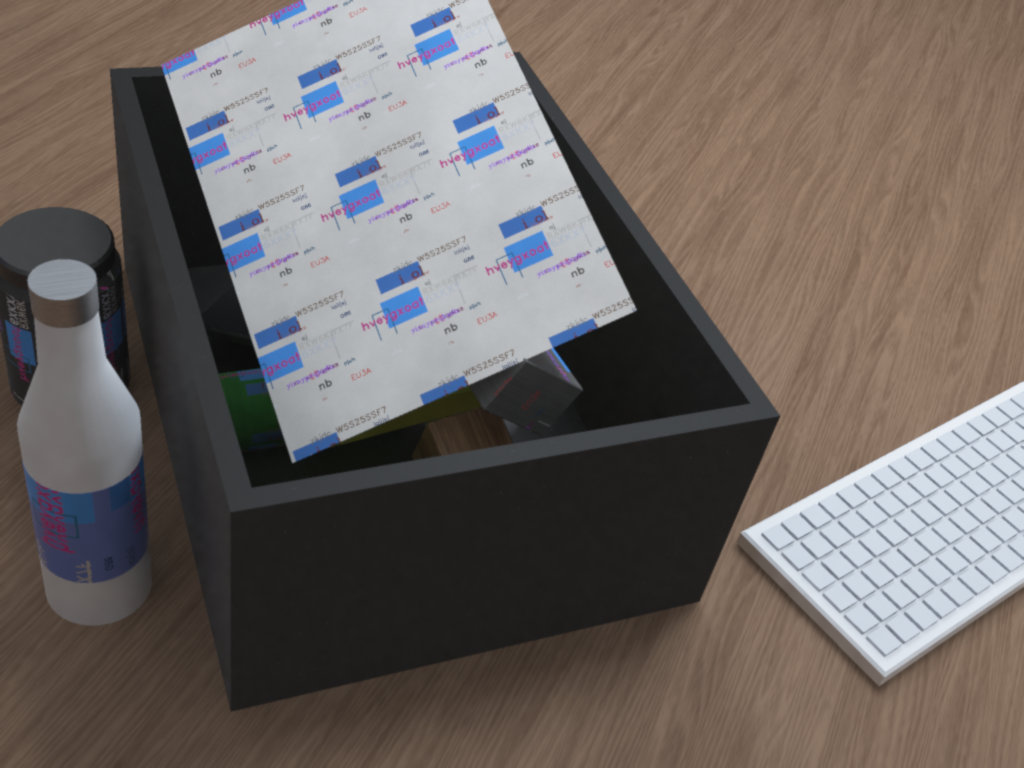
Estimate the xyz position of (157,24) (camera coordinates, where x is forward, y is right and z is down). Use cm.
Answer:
(119.9, -35.3, -35.8)

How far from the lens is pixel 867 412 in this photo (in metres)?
0.938

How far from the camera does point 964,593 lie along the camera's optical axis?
0.793 meters

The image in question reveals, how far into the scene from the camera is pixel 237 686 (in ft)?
2.137

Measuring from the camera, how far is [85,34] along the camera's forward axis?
1.164m

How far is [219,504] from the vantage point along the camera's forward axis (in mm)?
585

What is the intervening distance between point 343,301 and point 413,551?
163 mm

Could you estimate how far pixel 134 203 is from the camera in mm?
778

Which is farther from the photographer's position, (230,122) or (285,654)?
(230,122)

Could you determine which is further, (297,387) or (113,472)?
(297,387)

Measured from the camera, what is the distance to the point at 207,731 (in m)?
0.656

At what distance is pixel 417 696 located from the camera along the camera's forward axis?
2.270 feet

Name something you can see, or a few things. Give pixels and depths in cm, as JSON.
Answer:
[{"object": "bottle", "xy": [83, 457], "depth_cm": 60.0}]

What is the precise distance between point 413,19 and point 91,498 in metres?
0.357

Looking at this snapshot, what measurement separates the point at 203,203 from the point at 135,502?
12.50 inches

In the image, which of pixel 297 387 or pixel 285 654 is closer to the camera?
pixel 285 654

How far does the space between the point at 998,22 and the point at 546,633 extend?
1.176 metres

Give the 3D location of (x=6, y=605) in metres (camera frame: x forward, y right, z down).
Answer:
(0.693, -0.291, 0.128)
